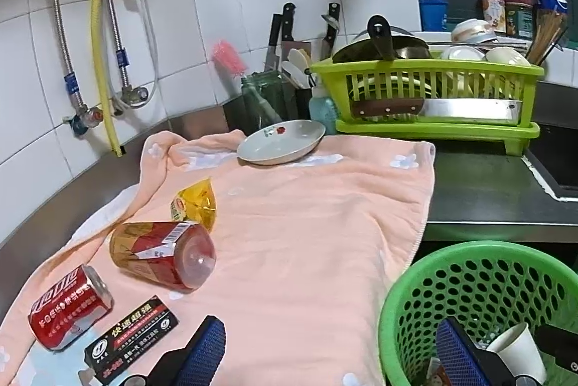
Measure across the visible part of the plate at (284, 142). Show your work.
Actual size ≈ 18.0 cm
Edges: (238, 154), (324, 132)
Apparent size = sqrt((324 - 238)^2 + (154 - 132)^2) = 89 px
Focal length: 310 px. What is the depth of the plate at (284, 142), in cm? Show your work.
Depth = focal length * actual size / apparent size = 310 * 18.0 / 89 = 62.7 cm
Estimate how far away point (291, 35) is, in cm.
70.6
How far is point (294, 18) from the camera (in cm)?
67.4
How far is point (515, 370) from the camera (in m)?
0.323
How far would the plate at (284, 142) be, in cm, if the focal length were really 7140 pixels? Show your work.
Depth = focal length * actual size / apparent size = 7140 * 18.0 / 89 = 1444.0 cm
